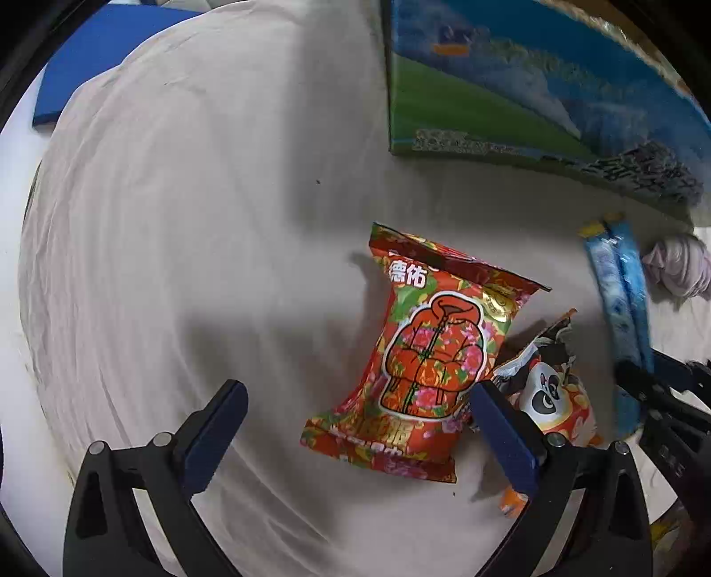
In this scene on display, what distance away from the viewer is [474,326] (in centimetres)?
10.1

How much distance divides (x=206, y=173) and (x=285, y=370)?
124 millimetres

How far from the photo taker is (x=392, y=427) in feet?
0.345

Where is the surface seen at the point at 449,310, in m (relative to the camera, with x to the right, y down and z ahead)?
(0.036, 0.003, 0.103)

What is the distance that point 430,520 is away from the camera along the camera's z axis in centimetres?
12.5

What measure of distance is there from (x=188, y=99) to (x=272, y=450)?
24.9cm

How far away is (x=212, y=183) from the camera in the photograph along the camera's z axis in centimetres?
13.1

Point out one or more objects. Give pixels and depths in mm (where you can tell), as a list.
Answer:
- white sheet (200, 222): 133 mm
- red floral packet (422, 355): 103 mm
- panda packet (551, 395)

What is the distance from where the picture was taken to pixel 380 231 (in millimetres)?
106

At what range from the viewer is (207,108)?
5.09 inches

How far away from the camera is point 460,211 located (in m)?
0.121

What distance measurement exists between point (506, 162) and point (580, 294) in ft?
0.273

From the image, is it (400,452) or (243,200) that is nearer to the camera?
(400,452)

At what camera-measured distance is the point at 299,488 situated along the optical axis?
13.2 centimetres

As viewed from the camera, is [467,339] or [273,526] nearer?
[467,339]

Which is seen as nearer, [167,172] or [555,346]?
[555,346]

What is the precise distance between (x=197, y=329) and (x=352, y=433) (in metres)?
0.101

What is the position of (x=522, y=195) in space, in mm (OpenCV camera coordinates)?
(86, -57, 117)
